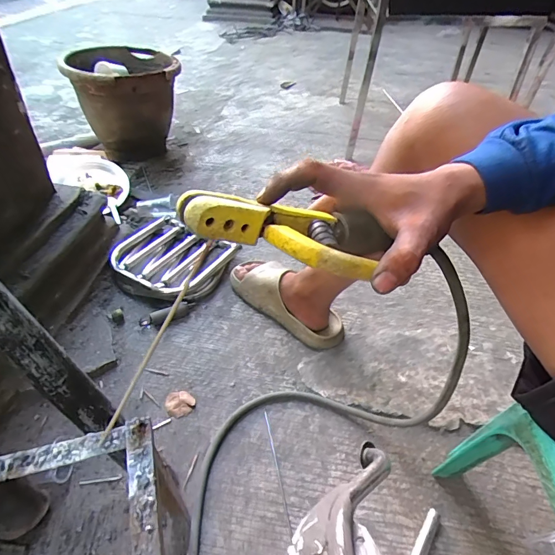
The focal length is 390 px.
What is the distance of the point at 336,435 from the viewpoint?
69.0 centimetres

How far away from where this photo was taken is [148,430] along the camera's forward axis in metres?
0.38

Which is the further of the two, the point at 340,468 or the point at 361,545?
the point at 340,468

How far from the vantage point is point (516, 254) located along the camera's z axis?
39.4 cm

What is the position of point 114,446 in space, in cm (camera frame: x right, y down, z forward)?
(-15.4, 15.9, 37.2)

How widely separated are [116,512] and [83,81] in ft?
3.63

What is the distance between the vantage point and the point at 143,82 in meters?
1.14

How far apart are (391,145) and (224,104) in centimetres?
150.6

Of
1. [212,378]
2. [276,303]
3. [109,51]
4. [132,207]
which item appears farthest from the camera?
[109,51]

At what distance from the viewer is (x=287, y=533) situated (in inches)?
22.73

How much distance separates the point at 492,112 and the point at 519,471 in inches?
23.17

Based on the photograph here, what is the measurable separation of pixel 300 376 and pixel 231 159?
2.963 ft

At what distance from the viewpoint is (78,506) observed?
0.58 metres

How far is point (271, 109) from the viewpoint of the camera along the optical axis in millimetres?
1753

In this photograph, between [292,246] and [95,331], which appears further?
[95,331]

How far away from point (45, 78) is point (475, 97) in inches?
81.57

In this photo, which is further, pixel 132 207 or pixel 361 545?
pixel 132 207

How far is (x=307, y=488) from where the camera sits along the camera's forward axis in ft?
2.05

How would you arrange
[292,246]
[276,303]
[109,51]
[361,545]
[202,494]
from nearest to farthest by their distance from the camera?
[292,246]
[361,545]
[202,494]
[276,303]
[109,51]

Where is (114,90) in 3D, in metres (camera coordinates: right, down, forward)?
(-0.465, -0.535, 1.128)

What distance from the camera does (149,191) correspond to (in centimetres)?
122.1

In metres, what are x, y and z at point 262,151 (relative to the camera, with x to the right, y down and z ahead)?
(-0.054, -0.465, 1.453)

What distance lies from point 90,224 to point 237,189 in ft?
1.69
